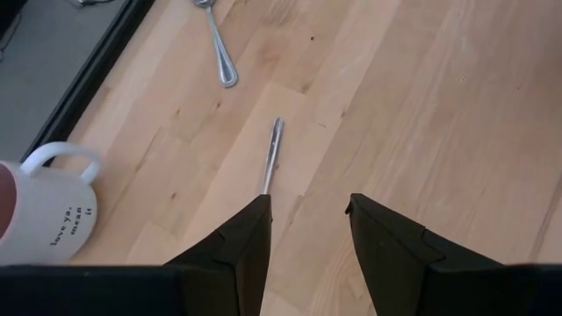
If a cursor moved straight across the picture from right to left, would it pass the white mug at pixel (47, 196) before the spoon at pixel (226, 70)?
no
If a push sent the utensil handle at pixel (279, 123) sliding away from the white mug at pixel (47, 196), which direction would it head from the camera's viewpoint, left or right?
right
